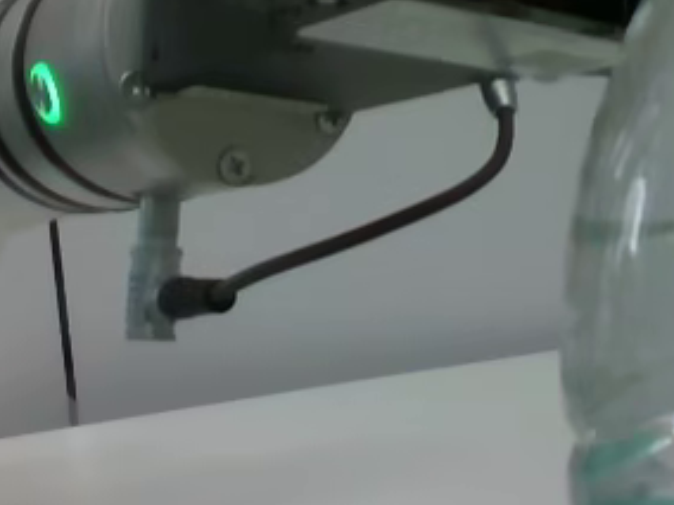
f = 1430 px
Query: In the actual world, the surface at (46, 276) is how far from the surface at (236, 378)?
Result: It comes to 117 mm.
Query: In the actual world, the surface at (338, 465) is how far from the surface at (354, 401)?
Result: It comes to 85 mm.
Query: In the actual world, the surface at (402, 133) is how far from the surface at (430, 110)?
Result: It comes to 21 mm.
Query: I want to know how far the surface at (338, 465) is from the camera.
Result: It's about 658 mm away.
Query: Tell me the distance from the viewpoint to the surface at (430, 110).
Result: Close to 779 mm.
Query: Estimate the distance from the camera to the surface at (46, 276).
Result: I'd say 746 mm.
